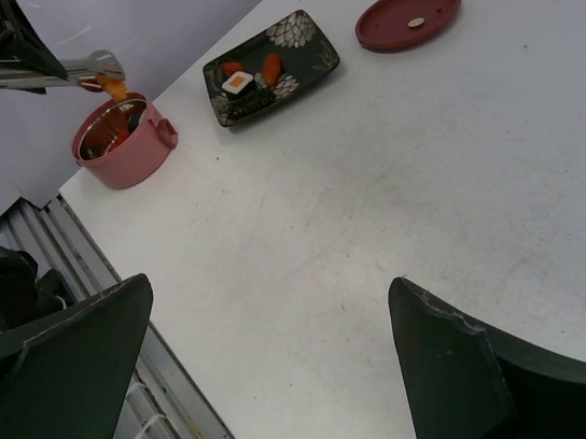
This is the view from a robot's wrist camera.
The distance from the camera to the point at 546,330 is 0.33 meters.
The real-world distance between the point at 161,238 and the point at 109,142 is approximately 0.23 meters.
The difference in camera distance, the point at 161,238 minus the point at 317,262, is 0.11 meters.
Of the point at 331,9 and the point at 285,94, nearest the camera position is the point at 285,94.
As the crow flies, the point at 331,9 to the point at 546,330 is 0.59 meters.
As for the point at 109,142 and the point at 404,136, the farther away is the point at 109,142.
